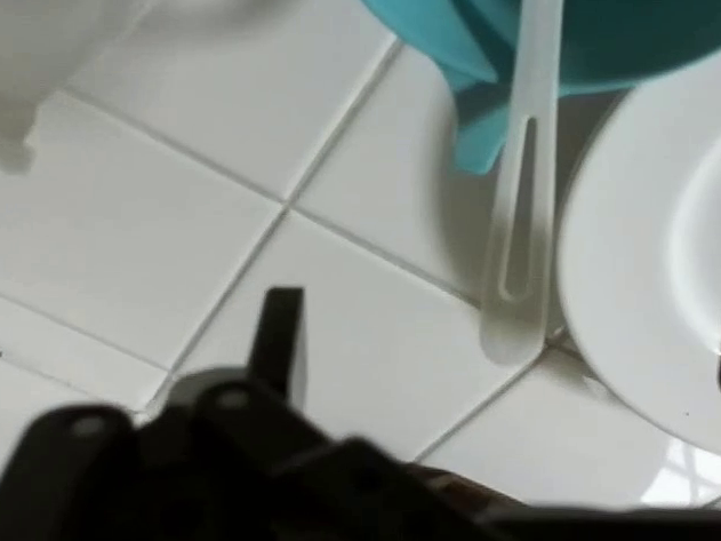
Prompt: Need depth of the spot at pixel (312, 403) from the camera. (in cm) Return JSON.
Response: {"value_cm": 35.4}

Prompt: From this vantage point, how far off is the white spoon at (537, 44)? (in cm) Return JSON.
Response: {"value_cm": 16.4}

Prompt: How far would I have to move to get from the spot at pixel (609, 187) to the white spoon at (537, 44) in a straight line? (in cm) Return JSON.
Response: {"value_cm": 8.3}

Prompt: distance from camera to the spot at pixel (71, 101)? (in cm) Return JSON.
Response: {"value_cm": 26.7}

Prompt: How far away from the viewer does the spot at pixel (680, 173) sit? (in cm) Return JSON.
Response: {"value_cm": 23.3}

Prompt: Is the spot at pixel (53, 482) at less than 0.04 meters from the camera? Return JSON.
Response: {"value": false}

